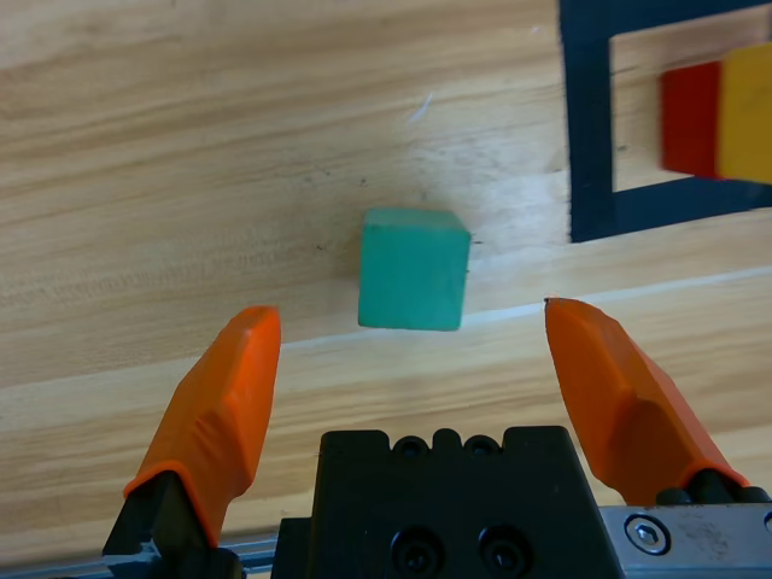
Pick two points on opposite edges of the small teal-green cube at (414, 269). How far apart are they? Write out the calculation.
Actual size ≈ 4.0 cm
Opposite edges: (360, 266), (467, 272)
Apparent size = √((467 − 360)² + (272 − 266)²) = 107 px
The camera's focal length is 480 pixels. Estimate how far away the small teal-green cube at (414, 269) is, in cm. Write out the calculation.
Distance = focal length × actual size / apparent size = 480 × 4.0 / 107 = 17.9 cm
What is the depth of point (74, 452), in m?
0.255
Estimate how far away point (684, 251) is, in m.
0.218
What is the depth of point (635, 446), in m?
0.098
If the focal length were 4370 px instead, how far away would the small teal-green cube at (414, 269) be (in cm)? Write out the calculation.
Distance = focal length × actual size / apparent size = 4370 × 4.0 / 107 = 163.4 cm
